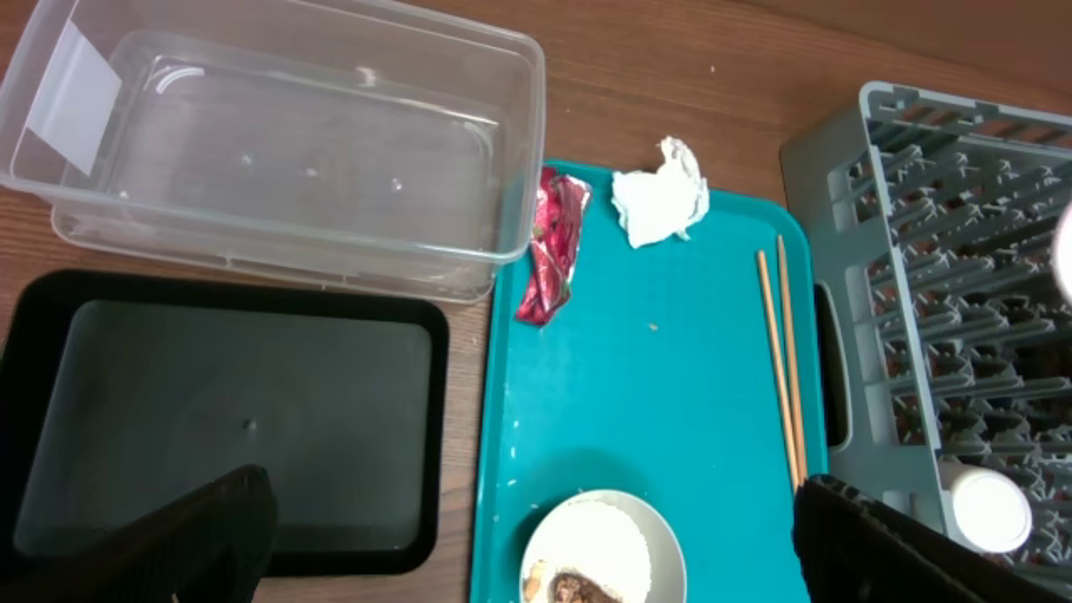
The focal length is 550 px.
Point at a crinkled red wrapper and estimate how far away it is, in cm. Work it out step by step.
Pixel: (563, 195)
Endpoints: (540, 323), (567, 177)
Apparent size = sqrt((567 - 540)^2 + (323 - 177)^2) = 148 px
Physical size: about 12.8 cm
Distance from the camera = focal length * physical size / apparent size = 550 * 12.8 / 148 = 47.6 cm
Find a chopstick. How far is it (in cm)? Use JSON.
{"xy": [761, 257], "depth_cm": 52.3}
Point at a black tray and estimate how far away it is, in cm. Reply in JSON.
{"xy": [176, 379], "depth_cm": 37.9}
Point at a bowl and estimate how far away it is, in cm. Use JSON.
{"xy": [597, 503], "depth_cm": 41.0}
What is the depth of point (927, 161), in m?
0.578
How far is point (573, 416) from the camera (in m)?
0.439
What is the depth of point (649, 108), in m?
0.549
